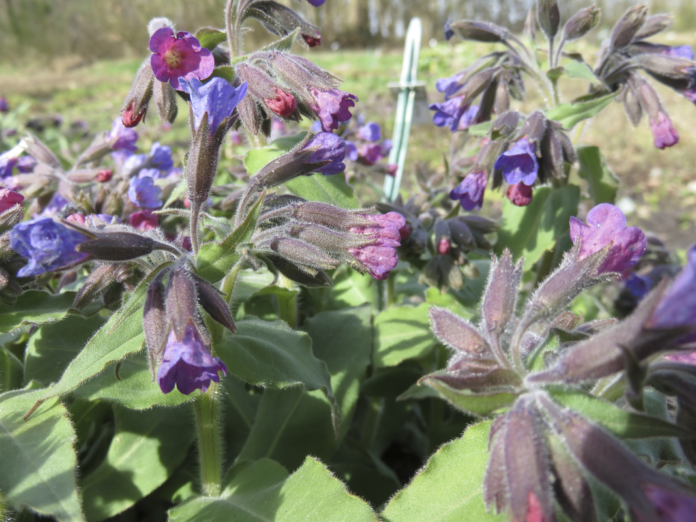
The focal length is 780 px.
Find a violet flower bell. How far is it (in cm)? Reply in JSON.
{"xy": [45, 246], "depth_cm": 14.4}
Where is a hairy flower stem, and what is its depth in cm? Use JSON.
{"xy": [210, 440], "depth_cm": 19.0}
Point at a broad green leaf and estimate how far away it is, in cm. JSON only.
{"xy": [312, 410], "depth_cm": 22.2}
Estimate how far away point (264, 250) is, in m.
0.168
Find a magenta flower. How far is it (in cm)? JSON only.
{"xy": [606, 236], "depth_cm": 16.7}
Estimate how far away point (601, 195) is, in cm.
24.8
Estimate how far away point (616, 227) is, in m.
0.167
